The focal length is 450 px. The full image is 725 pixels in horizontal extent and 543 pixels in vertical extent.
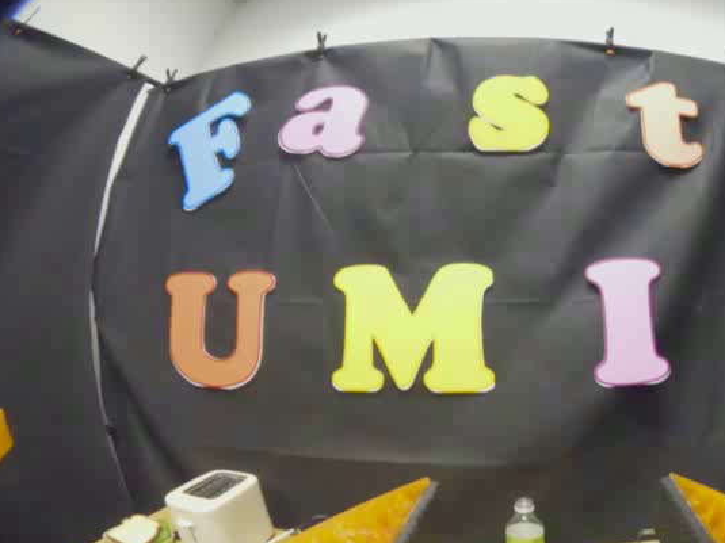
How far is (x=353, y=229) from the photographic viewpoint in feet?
3.423

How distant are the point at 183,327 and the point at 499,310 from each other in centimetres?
77.7

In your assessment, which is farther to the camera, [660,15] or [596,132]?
[660,15]

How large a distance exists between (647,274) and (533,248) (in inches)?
10.30

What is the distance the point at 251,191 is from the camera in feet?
3.691

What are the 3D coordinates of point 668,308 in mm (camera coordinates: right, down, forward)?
(634, 79, 742)

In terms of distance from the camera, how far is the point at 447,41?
1.109 m

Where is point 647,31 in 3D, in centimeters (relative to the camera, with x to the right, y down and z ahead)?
(80.2, -95.9, 101.2)

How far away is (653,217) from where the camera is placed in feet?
2.649

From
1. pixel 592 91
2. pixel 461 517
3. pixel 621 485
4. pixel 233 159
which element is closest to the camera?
pixel 621 485

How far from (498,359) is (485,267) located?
0.752ft

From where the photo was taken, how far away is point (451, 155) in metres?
1.009

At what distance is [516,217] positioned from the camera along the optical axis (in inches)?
36.35

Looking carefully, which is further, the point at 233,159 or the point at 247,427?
the point at 233,159

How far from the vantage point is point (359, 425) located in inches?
36.60

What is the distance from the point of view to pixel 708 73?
32.91 inches

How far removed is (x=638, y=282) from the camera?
30.80 inches

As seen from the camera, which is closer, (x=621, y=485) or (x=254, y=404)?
(x=621, y=485)

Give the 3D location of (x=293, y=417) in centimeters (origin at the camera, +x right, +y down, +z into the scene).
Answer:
(-18.4, 36.9, 96.7)

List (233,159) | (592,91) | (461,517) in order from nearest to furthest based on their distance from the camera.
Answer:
(461,517) → (592,91) → (233,159)

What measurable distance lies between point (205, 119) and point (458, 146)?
779 mm

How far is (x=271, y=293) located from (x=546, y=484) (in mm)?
802

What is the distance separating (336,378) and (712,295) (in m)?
0.883
